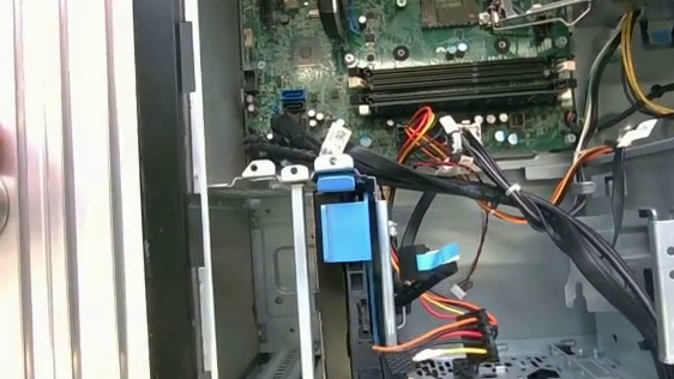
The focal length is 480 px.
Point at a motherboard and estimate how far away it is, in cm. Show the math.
Position in the image: (390, 6)
Edge pixels: (242, 26), (569, 26)
Size in the image = 569 − 242 = 327 px
True size ≈ 24.4 cm
Depth = focal length × true size ÷ size in the image = 480 × 24.4 ÷ 327 = 35.8 cm
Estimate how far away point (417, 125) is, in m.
0.311
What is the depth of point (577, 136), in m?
0.343
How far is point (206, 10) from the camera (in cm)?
28.9
